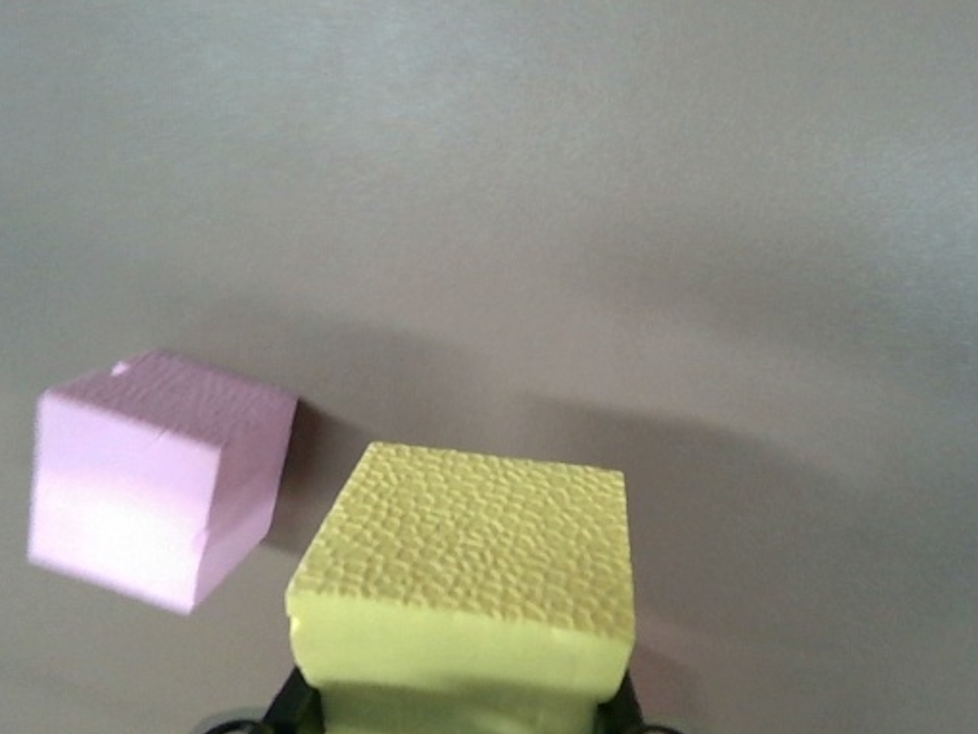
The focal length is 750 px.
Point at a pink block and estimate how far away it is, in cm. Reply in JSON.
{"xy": [162, 448], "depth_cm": 22.9}
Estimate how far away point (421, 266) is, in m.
0.258
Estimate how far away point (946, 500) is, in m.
0.259
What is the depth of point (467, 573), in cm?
12.9
